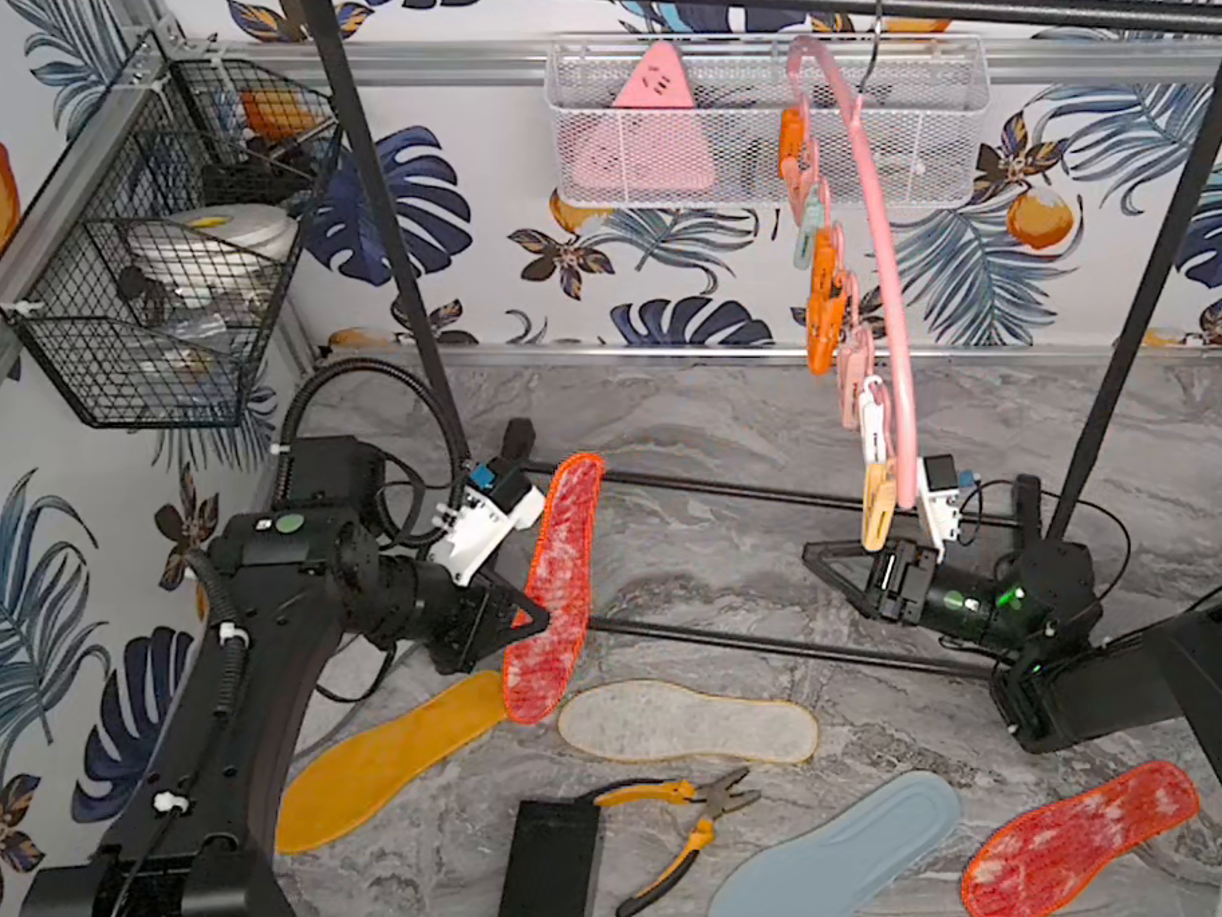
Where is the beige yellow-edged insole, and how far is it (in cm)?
(622, 721), 93.0 cm
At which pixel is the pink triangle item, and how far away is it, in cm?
(642, 144), 89.7 cm
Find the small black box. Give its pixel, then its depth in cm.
(546, 893), 80.8 cm
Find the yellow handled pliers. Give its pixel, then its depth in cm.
(721, 794), 88.4 cm
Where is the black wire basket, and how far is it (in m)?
(140, 272), 0.857 m
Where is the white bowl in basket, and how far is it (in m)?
(221, 256), 0.813 m
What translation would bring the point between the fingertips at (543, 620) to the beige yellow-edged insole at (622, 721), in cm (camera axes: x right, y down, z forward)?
5.0, 11.4, 12.6
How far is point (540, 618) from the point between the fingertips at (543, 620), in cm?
0.9
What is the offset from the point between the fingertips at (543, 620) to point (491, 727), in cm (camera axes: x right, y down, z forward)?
-7.3, 12.0, 12.9
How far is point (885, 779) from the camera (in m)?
0.903
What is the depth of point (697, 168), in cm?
90.7
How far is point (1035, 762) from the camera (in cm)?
91.7
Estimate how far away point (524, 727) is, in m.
0.931
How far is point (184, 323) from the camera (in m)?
0.862
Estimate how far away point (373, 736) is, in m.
0.929
